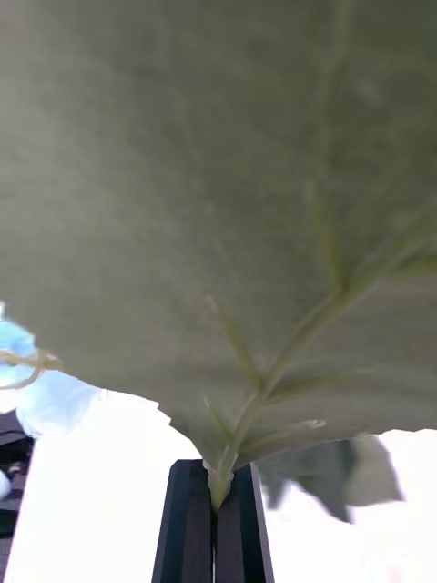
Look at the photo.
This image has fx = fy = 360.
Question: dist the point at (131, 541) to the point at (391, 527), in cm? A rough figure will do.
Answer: ~29 cm

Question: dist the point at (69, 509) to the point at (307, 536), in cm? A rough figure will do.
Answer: ~29 cm

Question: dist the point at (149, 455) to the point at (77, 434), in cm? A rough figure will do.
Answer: ~11 cm

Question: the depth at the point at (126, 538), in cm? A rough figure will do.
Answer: ~42 cm

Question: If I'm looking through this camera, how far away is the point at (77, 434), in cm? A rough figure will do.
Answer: ~48 cm

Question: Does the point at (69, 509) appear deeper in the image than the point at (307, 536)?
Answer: yes

